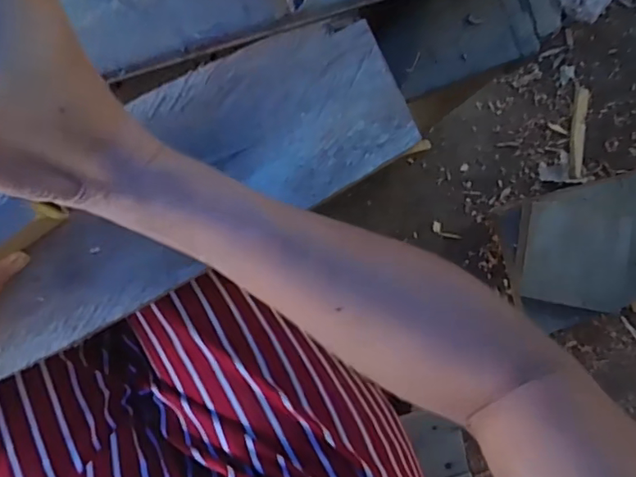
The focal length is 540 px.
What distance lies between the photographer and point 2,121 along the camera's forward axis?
0.514 feet

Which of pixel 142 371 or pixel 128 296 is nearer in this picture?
pixel 128 296

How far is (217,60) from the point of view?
36.4 cm

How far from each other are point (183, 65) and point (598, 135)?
3.341ft

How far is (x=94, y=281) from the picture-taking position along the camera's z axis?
352mm

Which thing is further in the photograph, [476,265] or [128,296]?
[476,265]

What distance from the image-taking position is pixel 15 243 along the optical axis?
335 mm

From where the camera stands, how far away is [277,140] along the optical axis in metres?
0.369

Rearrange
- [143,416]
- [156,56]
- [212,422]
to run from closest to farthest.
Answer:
1. [156,56]
2. [212,422]
3. [143,416]

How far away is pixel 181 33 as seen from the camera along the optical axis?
1.159ft

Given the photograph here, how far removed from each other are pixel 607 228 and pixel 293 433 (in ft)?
2.579

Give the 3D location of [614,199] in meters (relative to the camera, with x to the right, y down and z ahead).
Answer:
(0.550, -0.072, 0.983)

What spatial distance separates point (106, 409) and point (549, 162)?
38.28 inches

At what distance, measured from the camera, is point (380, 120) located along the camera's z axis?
37.9 centimetres

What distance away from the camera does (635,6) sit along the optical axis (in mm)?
1107

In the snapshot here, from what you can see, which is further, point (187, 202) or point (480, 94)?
point (480, 94)

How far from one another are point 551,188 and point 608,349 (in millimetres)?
361

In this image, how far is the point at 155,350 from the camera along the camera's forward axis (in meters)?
0.447

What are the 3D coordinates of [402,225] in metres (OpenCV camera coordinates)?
(0.169, -0.025, 1.065)

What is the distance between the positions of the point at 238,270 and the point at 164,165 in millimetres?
52

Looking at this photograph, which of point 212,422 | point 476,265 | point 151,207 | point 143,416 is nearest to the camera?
point 151,207

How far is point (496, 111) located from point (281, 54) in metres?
0.836

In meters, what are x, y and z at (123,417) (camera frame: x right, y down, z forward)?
(-0.159, 0.147, 0.447)
